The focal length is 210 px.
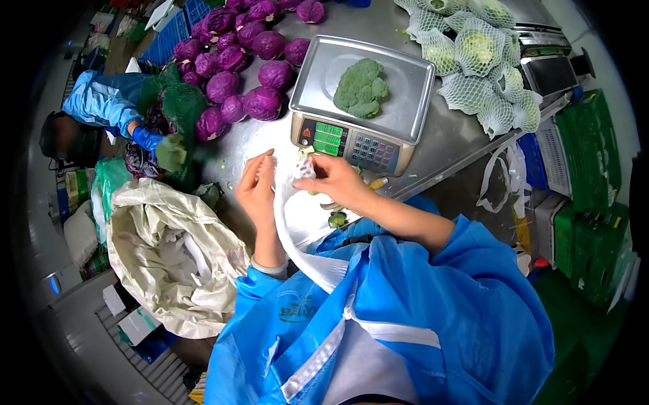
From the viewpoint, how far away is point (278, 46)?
49.0 centimetres

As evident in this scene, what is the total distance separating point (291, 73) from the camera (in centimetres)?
52.9

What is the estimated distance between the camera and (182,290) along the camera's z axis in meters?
0.591

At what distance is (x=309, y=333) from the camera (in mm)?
173

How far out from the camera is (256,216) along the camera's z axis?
0.320 metres

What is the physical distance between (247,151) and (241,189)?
1.329 feet

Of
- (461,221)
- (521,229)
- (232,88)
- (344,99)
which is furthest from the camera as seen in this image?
(521,229)

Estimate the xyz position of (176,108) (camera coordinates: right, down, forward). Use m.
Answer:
(-0.487, -0.306, 0.478)

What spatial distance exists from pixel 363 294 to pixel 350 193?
157 millimetres

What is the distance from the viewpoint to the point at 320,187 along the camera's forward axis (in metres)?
0.307

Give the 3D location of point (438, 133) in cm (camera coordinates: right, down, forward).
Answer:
(32.4, -21.1, 53.0)

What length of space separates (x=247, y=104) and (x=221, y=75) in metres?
0.189

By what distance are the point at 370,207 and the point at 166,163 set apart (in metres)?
0.585

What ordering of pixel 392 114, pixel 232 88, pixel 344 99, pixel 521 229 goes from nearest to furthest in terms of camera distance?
pixel 344 99
pixel 392 114
pixel 232 88
pixel 521 229

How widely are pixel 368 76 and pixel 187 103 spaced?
55.2 cm

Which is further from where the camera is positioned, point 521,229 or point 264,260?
point 521,229

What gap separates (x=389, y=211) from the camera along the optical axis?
1.035 ft

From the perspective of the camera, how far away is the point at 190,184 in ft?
2.252

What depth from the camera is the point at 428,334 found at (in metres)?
0.129

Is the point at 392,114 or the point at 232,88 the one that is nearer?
the point at 392,114

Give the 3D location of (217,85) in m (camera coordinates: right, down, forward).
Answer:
(-0.363, -0.388, 0.525)

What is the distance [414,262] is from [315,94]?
0.448 m
